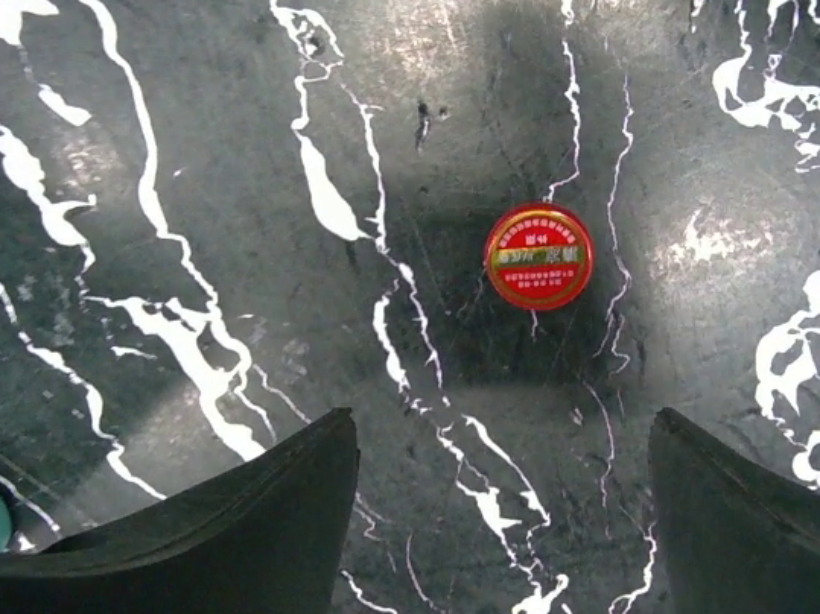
What's the z-distance of the small red-capped tin from the camera? Answer: 0.156 m
Is the width of the small red-capped tin above 0.01 m? Write 1 for yes and 0 for no. Answer: 1
